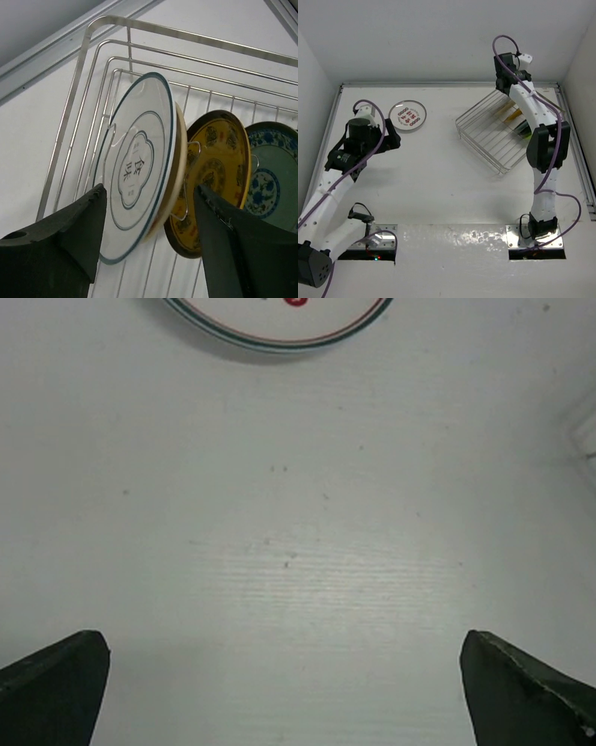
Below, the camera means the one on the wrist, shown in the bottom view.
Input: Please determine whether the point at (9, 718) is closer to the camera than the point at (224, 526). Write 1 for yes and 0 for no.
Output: 1
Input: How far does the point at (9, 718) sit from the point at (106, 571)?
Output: about 22.5 centimetres
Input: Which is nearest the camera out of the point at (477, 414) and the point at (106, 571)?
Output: the point at (106, 571)
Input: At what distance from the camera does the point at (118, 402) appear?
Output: about 33.4 centimetres
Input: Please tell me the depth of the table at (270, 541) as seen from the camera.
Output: about 34.4 centimetres
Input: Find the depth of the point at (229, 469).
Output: about 34.5 centimetres
